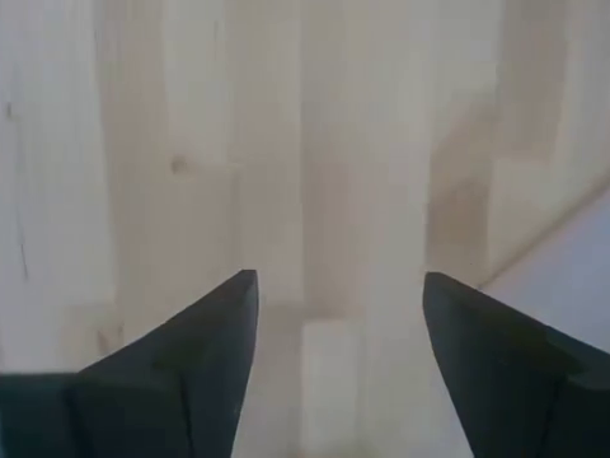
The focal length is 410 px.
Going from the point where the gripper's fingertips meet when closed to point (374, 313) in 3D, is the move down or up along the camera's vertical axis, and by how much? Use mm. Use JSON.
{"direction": "down", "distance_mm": 47}

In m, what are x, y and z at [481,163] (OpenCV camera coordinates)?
(0.130, -0.048, 0.300)

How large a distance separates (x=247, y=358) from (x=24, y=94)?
0.297 meters

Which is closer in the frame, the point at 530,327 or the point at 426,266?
the point at 530,327

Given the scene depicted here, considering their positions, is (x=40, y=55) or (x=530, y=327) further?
(x=40, y=55)

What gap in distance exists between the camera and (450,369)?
9.3cm

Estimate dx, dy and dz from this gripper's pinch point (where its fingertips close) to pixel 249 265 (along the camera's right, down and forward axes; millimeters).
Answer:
(-52, 10, 201)

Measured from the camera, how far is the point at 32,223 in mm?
302

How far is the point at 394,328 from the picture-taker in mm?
318

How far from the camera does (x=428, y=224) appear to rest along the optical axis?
307 mm

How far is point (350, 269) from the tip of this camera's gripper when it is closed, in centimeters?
20.3

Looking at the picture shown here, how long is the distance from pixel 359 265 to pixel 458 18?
18.9 centimetres

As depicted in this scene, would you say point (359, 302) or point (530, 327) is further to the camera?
point (359, 302)

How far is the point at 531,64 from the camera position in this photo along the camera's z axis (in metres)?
0.289

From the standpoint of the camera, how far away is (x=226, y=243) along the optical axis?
0.307m

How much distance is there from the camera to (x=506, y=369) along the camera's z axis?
0.073 m

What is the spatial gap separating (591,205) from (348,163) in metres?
0.187

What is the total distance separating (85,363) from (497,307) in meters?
0.325

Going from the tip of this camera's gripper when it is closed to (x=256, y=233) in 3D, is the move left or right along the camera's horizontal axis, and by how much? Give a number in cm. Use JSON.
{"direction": "left", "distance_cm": 4.7}

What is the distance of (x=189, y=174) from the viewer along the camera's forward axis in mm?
300

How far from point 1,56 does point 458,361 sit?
349mm

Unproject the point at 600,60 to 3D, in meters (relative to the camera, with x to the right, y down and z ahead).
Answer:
(0.212, -0.121, 0.289)

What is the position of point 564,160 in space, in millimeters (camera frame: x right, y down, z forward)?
(193, -50, 300)

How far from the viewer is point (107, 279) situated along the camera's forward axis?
30.9cm

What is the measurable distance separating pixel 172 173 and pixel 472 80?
0.744 feet
